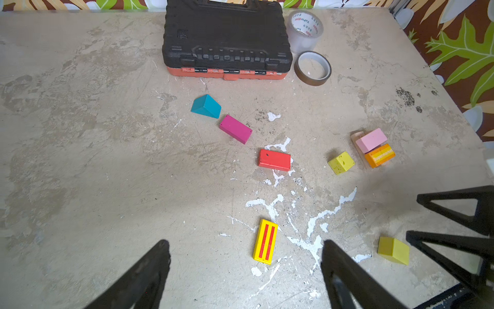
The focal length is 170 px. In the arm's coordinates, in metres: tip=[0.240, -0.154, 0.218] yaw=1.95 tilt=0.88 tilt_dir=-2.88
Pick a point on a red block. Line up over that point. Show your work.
Red block: at (273, 160)
Going straight down, the gripper lands at: (225, 240)
Error right in the picture ≈ 0.084 m
Error up in the picture ≈ 0.127 m
Picture right, in the arm's axes = (cos(yaw), sin(yaw)) = (cos(1.95), sin(1.95)) = (-0.370, 0.929)
Picture up, in the arm's axes = (-sin(yaw), cos(yaw)) = (-0.929, -0.370)
Move = error right * picture right + error up * picture up = 0.084 * (-0.370, 0.929) + 0.127 * (-0.929, -0.370) = (-0.149, 0.031) m
Target = tip + move = (0.240, -0.154) + (-0.149, 0.031) = (0.091, -0.123) m
Length of the move = sqrt((-0.149)^2 + 0.031^2) = 0.152 m
Lined up before moving (within 0.02 m)? 0.152 >= 0.02, so no
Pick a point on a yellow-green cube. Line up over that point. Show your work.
Yellow-green cube: at (393, 250)
Going straight down, the gripper lands at: (225, 240)
Error right in the picture ≈ 0.279 m
Error up in the picture ≈ -0.016 m
Picture right, in the arm's axes = (cos(yaw), sin(yaw)) = (cos(1.95), sin(1.95)) = (-0.370, 0.929)
Picture up, in the arm's axes = (-sin(yaw), cos(yaw)) = (-0.929, -0.370)
Move = error right * picture right + error up * picture up = 0.279 * (-0.370, 0.929) + (-0.016) * (-0.929, -0.370) = (-0.088, 0.265) m
Target = tip + move = (0.240, -0.154) + (-0.088, 0.265) = (0.152, 0.111) m
Length of the move = sqrt((-0.088)^2 + 0.265^2) = 0.279 m
Lined up before moving (within 0.02 m)? 0.279 >= 0.02, so no
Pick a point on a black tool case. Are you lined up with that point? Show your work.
Black tool case: at (232, 37)
Going straight down, the gripper lands at: (225, 240)
Error right in the picture ≈ -0.004 m
Error up in the picture ≈ 0.356 m
Picture right, in the arm's axes = (cos(yaw), sin(yaw)) = (cos(1.95), sin(1.95)) = (-0.370, 0.929)
Picture up, in the arm's axes = (-sin(yaw), cos(yaw)) = (-0.929, -0.370)
Move = error right * picture right + error up * picture up = -0.004 * (-0.370, 0.929) + 0.356 * (-0.929, -0.370) = (-0.329, -0.135) m
Target = tip + move = (0.240, -0.154) + (-0.329, -0.135) = (-0.089, -0.289) m
Length of the move = sqrt((-0.329)^2 + (-0.135)^2) = 0.356 m
Lined up (within 0.02 m)? 0.356 >= 0.02, so no
